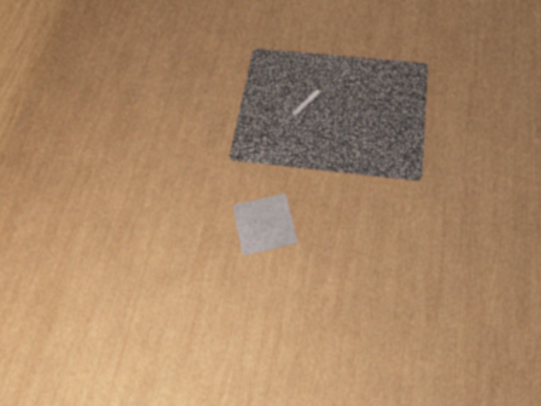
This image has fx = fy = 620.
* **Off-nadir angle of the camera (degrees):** 25°
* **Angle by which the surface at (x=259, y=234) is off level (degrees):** 0°
